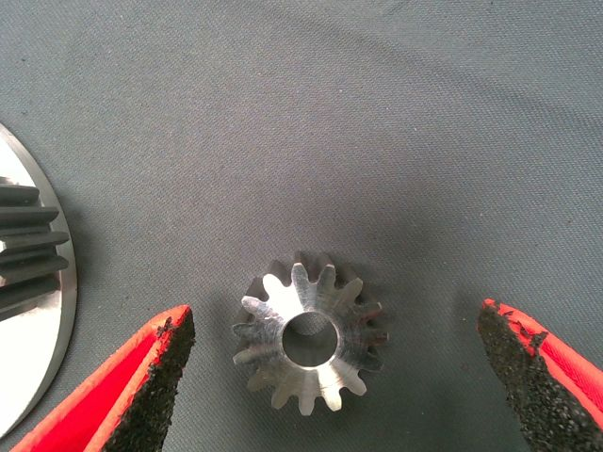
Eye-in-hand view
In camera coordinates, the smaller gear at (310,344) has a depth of 11.3 centimetres.
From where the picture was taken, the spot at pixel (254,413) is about 12.3 centimetres away.
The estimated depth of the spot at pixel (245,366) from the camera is 12.2 centimetres.
